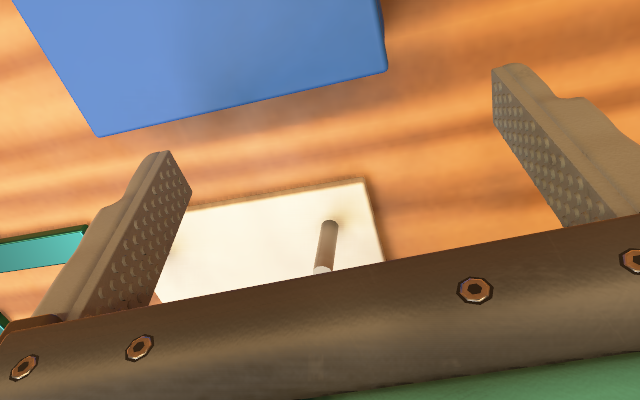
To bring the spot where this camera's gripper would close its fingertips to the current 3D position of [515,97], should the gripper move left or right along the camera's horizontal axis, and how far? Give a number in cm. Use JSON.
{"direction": "right", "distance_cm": 5.1}

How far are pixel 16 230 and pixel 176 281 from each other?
11.2 centimetres

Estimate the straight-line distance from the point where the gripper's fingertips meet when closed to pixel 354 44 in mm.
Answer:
34

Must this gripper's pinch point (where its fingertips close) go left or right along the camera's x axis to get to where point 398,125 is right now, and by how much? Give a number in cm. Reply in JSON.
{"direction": "right", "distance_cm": 3.6}

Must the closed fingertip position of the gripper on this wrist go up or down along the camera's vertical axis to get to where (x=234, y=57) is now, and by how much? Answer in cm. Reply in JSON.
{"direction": "up", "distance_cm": 3.1}

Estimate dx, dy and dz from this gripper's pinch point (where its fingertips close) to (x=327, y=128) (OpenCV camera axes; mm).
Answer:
(1, -14, 67)

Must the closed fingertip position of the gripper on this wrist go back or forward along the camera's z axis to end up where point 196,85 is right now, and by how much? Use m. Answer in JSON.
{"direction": "forward", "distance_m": 0.019}

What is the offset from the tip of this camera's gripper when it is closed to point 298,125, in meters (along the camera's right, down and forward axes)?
(-0.014, -0.015, 0.068)

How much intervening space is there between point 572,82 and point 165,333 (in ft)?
0.648

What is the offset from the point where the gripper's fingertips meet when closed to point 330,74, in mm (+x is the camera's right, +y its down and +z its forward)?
(1, -24, 10)

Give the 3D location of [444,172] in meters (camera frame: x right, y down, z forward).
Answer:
(0.065, -0.014, 0.225)

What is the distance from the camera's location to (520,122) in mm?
119

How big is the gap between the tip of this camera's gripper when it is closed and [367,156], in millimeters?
77

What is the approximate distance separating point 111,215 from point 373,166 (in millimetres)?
137

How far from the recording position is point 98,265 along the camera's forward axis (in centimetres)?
11.0

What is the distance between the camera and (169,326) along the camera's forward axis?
0.068m

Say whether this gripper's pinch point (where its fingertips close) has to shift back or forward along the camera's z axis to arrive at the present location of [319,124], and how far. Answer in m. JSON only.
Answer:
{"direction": "forward", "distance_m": 0.066}

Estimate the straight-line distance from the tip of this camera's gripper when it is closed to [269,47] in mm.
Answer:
40

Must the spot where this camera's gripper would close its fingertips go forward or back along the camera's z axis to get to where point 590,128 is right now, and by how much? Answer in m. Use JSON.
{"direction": "back", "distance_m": 0.052}

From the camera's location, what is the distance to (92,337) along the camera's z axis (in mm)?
71
